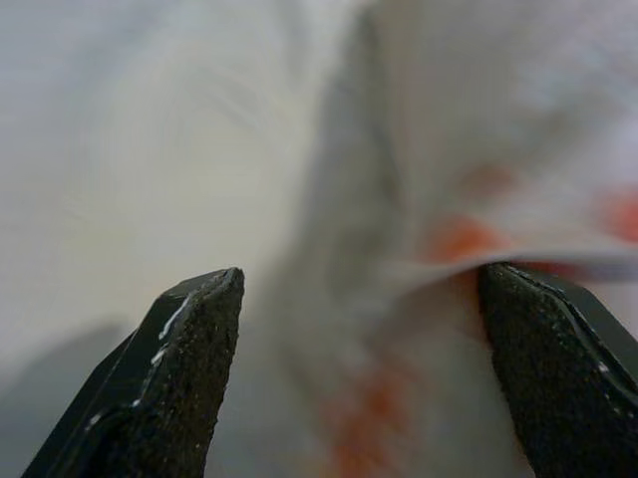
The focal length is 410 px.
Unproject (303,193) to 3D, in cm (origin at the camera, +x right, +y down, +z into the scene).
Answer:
(-0.8, -2.4, 21.2)

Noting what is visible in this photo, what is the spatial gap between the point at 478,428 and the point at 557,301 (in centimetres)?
3.3

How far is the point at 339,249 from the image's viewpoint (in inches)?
7.56

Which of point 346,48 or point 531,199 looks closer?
point 531,199

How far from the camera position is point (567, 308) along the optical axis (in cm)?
7.1

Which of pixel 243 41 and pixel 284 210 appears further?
pixel 243 41

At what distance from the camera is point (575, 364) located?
2.59 inches

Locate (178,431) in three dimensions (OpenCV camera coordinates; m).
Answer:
(-0.024, 0.032, 0.068)

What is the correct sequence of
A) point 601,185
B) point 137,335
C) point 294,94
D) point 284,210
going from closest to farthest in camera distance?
point 137,335 < point 601,185 < point 284,210 < point 294,94

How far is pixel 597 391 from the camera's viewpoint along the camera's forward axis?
61 mm

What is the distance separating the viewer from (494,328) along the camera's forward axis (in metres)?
0.090

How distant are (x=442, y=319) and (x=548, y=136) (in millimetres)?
53

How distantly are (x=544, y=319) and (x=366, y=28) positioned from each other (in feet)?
0.985

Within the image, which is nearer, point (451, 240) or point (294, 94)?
point (451, 240)

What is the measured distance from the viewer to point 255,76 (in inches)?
9.90

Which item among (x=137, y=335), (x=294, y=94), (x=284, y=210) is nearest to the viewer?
(x=137, y=335)

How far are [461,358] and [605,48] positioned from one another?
85 millimetres

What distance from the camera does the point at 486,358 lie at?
3.74 inches

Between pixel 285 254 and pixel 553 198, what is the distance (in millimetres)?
117

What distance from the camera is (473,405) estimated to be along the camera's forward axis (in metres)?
0.089

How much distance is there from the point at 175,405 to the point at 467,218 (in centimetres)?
7.7

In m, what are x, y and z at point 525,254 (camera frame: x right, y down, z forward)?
(0.049, 0.003, 0.094)

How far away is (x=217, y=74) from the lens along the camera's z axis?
24.0 cm
